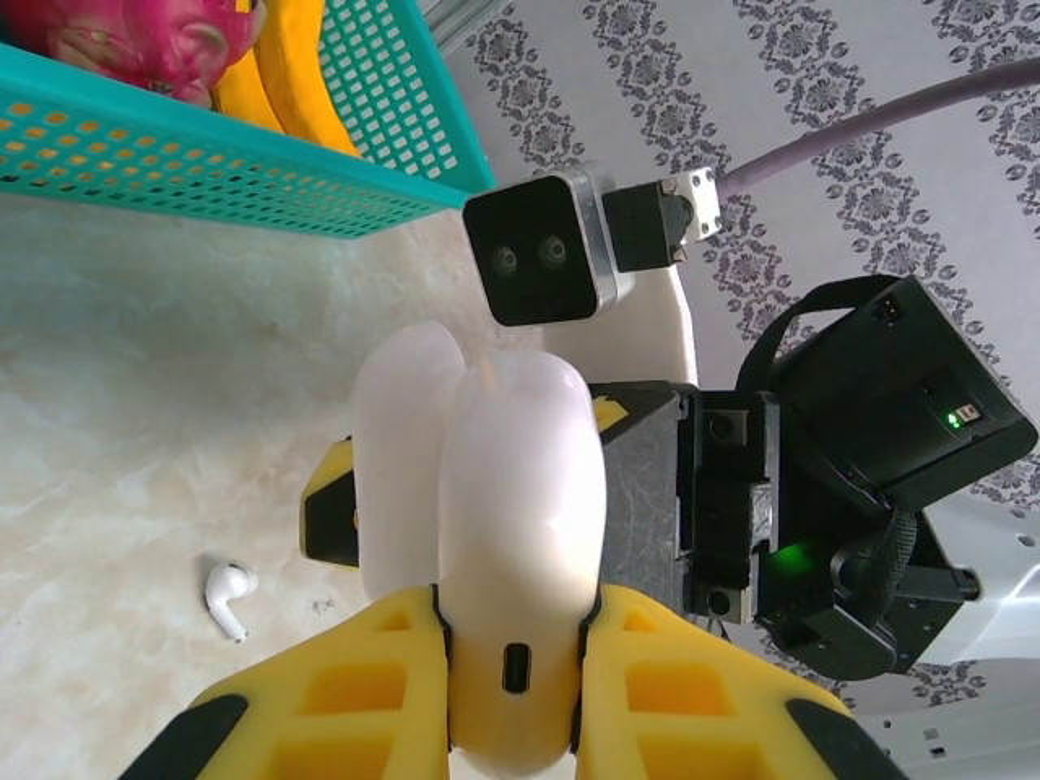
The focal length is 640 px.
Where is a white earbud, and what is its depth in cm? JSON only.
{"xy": [233, 580], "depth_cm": 26.7}
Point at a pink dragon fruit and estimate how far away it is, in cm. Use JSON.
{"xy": [171, 47], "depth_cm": 26.6}
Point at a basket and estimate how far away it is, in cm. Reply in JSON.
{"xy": [85, 137], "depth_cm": 22.9}
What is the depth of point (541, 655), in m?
0.077
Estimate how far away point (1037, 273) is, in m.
0.580
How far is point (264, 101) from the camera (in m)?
0.371
